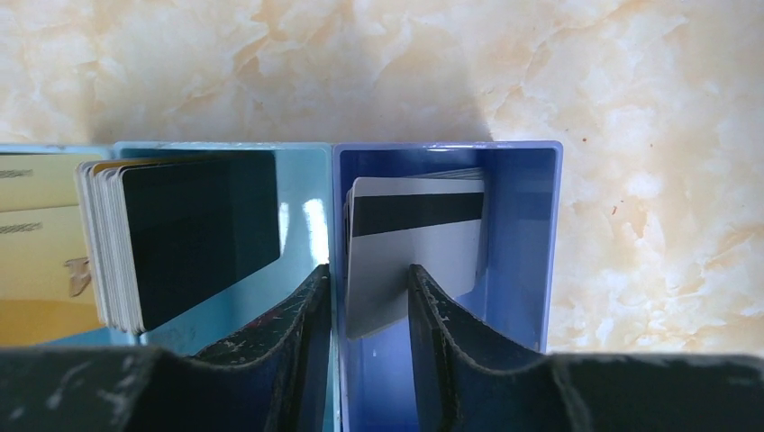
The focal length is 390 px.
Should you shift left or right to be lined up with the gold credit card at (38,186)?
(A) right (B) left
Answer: B
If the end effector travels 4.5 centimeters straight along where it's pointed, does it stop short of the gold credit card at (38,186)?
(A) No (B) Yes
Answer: A
